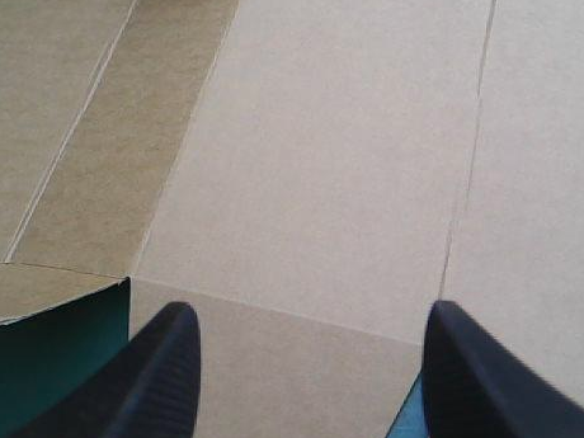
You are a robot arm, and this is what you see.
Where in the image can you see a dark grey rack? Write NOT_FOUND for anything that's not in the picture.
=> NOT_FOUND
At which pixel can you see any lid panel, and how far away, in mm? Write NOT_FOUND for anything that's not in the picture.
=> (326,147), 409 millimeters
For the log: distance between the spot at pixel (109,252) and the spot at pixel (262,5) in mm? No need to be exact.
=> It's about 216 millimeters.
